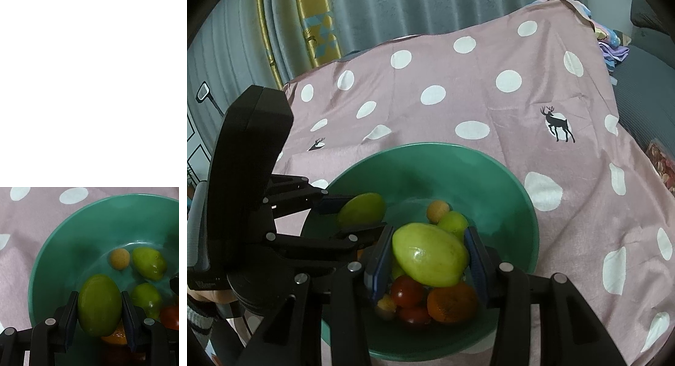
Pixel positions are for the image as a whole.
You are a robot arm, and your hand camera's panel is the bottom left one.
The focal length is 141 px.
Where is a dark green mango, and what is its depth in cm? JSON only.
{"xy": [99, 304], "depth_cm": 9.3}
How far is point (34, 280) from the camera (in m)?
0.113
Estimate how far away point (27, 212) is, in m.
0.294
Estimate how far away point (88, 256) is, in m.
0.183
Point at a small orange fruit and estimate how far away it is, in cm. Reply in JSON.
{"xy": [120, 259], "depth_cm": 17.8}
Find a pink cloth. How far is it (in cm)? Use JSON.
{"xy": [21, 189], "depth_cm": 33.0}
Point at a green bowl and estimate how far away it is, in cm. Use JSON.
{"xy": [78, 230], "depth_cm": 15.7}
